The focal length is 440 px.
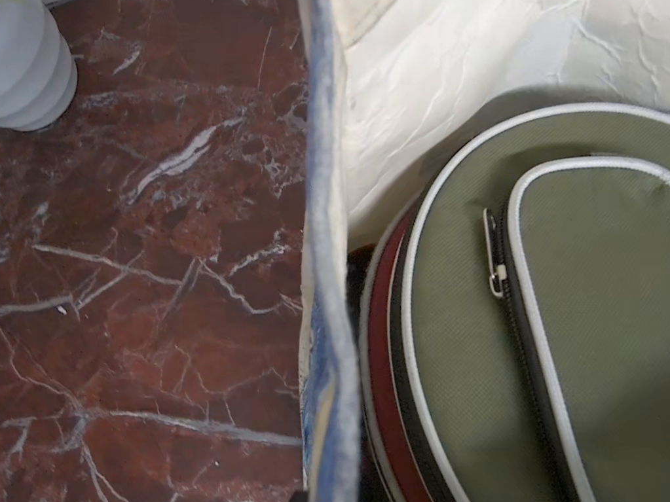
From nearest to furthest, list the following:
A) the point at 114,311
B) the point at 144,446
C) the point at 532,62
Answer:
the point at 532,62, the point at 144,446, the point at 114,311

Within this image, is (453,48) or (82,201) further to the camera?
(82,201)

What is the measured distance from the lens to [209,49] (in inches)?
16.30

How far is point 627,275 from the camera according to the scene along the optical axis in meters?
0.168

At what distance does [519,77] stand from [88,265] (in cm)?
35.5

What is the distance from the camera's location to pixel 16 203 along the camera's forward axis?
0.392 meters

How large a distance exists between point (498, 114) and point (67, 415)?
37.6 centimetres

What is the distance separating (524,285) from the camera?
0.160 metres

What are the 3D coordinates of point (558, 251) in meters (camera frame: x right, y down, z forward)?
(0.084, 0.000, 0.169)

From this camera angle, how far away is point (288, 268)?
1.202ft

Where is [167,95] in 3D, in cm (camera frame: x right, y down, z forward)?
(-15.6, -13.4, 40.6)

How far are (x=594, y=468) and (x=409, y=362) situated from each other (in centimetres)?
6.4

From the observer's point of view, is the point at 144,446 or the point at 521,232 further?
the point at 144,446

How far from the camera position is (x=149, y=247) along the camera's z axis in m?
0.377

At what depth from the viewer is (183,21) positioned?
42.2cm

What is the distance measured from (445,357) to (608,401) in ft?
0.180

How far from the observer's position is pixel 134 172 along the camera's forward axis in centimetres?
39.2

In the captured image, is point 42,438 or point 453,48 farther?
point 42,438

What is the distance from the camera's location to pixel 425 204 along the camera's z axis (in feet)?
0.583

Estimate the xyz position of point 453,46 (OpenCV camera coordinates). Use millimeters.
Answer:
(41, -66, 156)

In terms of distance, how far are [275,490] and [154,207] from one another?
24.3 centimetres

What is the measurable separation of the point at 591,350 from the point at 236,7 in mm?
408

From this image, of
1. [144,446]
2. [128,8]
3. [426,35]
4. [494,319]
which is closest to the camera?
[426,35]
